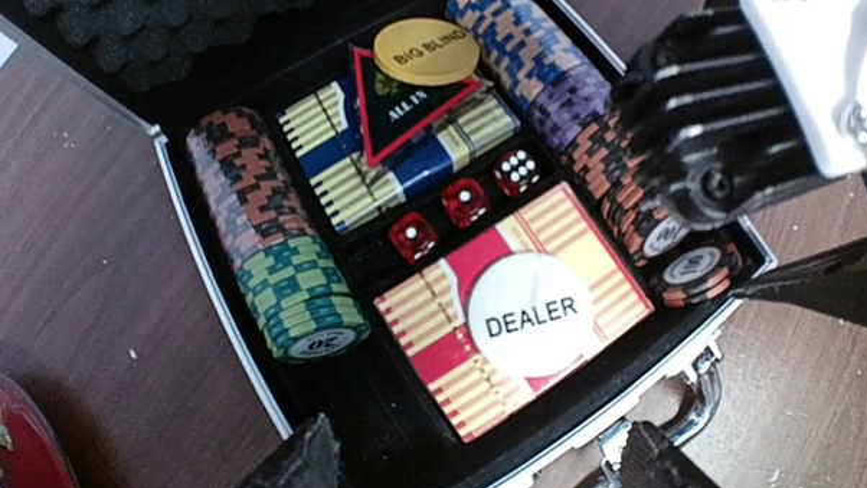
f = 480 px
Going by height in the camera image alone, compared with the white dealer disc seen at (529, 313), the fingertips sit lower.
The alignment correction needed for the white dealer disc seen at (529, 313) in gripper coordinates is 1.9 centimetres right and 2.4 centimetres down.
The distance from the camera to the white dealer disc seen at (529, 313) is 17.5 centimetres.
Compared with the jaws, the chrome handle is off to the right.
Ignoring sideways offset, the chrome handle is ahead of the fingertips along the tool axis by 6.5 centimetres.
